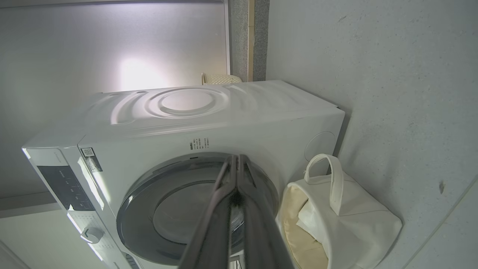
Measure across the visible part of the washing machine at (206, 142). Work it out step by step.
Real size ≈ 84.5 cm
Endpoints: (65, 216), (305, 91)
Size in pixels = sqrt((305 - 65)^2 + (216 - 91)^2) = 271 px
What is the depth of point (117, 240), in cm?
54.3
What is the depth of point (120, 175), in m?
0.45
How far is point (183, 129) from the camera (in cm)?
43.5
